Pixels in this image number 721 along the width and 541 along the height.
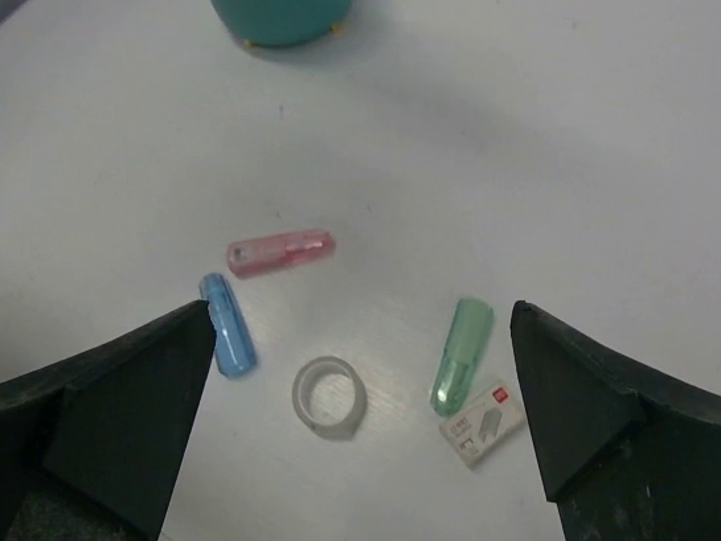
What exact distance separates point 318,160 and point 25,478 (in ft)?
1.329

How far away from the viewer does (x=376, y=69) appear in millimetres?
494

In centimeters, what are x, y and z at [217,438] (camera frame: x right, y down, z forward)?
(-10.1, 11.9, 37.7)

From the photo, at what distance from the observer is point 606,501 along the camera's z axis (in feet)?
0.282

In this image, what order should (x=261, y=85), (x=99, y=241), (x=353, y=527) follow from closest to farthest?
(x=353, y=527)
(x=99, y=241)
(x=261, y=85)

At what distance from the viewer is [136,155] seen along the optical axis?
48.8cm

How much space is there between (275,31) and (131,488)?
0.463m

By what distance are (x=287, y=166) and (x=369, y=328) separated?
0.168 m

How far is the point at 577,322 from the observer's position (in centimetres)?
37.6

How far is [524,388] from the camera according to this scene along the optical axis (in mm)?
136

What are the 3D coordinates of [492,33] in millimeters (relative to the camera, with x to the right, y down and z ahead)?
(130, -233, 494)

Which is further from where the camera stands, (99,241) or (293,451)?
(99,241)

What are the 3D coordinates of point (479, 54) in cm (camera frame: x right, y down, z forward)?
(11.4, -20.7, 48.5)

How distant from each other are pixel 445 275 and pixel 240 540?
0.761 feet

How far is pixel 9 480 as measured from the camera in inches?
2.86

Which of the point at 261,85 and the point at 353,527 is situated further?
the point at 261,85

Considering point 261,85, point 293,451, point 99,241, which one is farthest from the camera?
point 261,85

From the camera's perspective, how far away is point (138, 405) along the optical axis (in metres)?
0.107

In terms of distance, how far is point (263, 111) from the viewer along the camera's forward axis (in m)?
0.490

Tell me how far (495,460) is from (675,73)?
1.240 ft

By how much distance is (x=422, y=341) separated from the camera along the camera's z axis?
385mm

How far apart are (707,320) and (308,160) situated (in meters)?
0.339

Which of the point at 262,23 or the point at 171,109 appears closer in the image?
the point at 262,23
